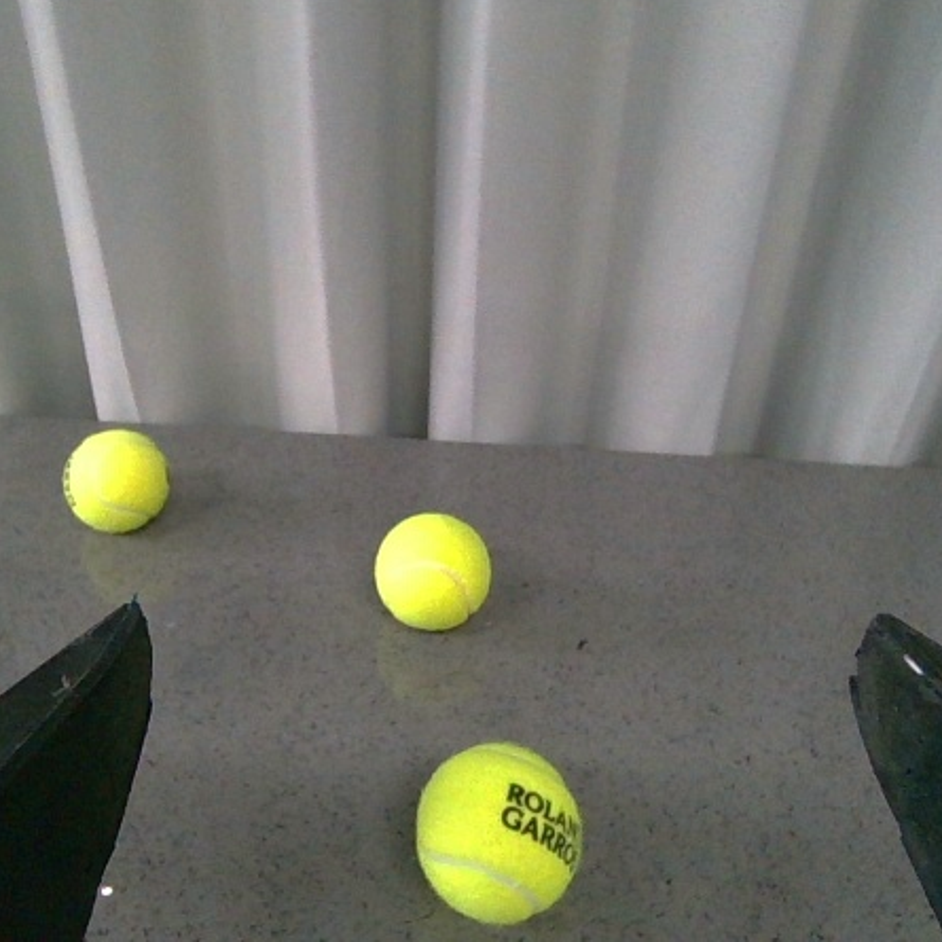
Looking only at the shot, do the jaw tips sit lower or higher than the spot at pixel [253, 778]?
higher

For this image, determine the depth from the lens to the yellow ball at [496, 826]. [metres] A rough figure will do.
0.32

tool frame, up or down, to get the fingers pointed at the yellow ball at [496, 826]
down

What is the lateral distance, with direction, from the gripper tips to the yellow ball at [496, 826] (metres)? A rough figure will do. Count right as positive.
0.02

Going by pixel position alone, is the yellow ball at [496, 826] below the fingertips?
yes

